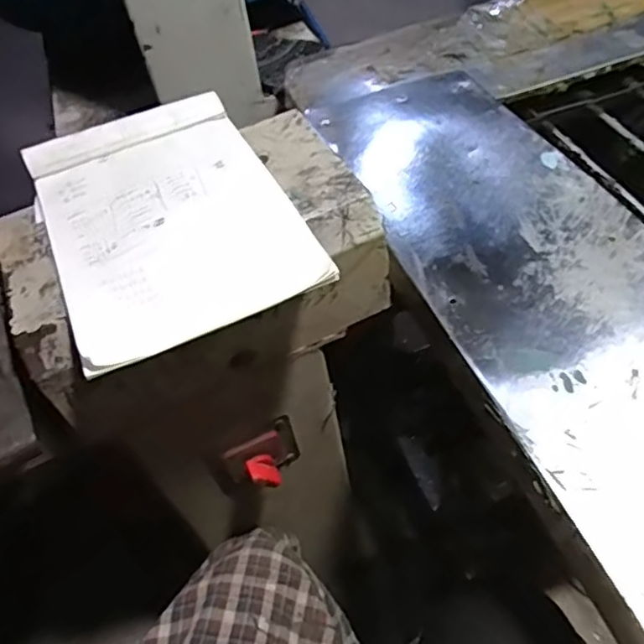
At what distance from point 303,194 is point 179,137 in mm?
152

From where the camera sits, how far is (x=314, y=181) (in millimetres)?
519

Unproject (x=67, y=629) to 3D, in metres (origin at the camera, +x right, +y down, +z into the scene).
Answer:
(-0.410, 0.495, 0.986)

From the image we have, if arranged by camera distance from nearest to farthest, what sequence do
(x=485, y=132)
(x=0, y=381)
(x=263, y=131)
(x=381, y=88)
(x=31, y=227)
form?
(x=0, y=381)
(x=31, y=227)
(x=263, y=131)
(x=485, y=132)
(x=381, y=88)

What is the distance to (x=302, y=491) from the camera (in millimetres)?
740

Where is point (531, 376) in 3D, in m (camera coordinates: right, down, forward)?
(0.156, 0.040, 0.455)

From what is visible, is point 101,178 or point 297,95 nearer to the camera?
point 101,178

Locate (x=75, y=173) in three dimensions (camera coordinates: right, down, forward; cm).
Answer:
(-22.5, -13.6, 55.8)

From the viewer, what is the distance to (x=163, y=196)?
523 mm

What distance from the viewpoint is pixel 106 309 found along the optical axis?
44.3cm

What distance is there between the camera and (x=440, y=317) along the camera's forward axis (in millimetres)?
500

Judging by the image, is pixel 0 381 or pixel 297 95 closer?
pixel 0 381

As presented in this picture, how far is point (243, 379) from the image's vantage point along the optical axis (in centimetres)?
55.7

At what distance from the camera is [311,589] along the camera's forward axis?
570 millimetres

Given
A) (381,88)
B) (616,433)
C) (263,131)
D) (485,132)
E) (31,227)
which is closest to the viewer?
(616,433)

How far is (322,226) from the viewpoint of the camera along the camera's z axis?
49.5cm

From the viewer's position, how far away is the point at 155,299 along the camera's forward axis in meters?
0.456

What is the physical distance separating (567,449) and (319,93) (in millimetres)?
513

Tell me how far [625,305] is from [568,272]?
0.052 meters

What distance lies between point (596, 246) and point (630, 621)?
0.297 m

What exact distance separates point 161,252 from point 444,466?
697 millimetres

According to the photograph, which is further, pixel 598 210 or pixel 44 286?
pixel 598 210

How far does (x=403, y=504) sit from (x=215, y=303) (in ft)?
2.351
